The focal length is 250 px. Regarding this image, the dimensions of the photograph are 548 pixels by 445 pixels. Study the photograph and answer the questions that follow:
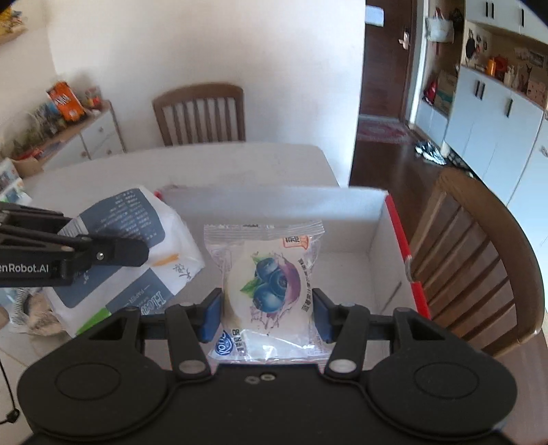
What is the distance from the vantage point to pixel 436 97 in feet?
6.087

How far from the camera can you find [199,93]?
40.24 inches

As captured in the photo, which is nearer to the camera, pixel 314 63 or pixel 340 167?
pixel 314 63

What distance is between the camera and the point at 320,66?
3.165ft

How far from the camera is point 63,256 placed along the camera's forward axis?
8.9cm

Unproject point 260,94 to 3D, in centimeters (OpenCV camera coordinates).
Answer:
(-4.4, -66.1, 108.0)

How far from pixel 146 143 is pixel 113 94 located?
35.7cm

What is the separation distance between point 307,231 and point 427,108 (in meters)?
2.829

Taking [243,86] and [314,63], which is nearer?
[314,63]

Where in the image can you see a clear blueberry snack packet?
[270,284]

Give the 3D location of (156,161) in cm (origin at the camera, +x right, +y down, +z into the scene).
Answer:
(-27.6, -17.7, 56.4)

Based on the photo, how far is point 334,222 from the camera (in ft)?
1.009

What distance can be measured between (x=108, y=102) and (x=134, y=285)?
138.7cm

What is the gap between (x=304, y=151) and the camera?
555 millimetres

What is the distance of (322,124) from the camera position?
46.52 inches

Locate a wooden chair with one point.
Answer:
[479,260]

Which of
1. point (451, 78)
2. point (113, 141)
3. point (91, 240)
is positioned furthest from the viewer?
point (451, 78)

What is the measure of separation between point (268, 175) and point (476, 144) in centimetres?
200.3

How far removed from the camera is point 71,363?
45 millimetres
